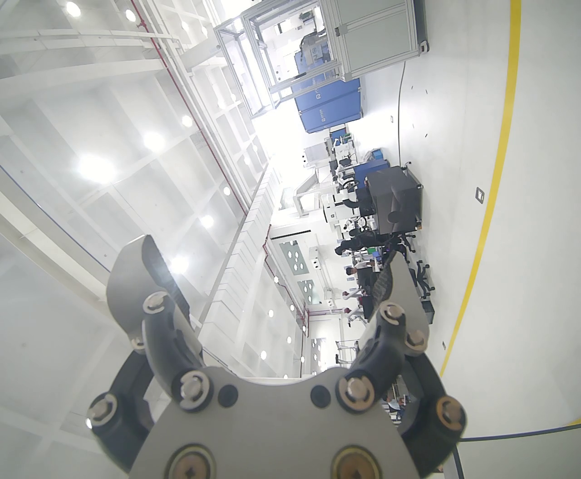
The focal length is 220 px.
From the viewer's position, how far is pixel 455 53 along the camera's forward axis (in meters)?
1.354

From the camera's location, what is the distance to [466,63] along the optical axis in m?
1.279

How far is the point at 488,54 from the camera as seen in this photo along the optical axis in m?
1.055

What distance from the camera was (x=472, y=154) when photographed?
1.506 meters

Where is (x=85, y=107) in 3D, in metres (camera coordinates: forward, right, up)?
(3.311, -3.172, 2.219)

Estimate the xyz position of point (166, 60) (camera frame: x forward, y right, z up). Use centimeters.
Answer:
(490.6, -266.7, 433.9)

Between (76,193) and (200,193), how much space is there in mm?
2896

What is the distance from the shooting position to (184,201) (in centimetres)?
499.6

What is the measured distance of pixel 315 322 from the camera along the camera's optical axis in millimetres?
8147

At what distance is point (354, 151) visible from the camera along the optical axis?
603.1 centimetres

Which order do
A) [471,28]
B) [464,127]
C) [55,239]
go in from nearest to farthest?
1. [471,28]
2. [464,127]
3. [55,239]

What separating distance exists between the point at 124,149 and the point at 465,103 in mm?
4837

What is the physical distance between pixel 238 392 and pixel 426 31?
2664 mm

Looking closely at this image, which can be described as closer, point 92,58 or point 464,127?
point 464,127

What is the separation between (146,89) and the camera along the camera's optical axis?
455.2 centimetres

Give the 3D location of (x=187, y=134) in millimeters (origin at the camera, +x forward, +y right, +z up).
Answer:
(5351, -2287, 2711)

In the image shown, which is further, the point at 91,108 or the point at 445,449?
the point at 91,108

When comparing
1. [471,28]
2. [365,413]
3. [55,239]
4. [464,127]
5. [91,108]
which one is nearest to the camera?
[365,413]

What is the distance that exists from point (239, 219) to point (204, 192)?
1433 millimetres

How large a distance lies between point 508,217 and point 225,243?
19.001 feet

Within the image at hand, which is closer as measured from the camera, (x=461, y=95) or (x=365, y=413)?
(x=365, y=413)

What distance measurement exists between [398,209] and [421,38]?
182.4cm

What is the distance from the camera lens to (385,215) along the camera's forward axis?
10.074 ft
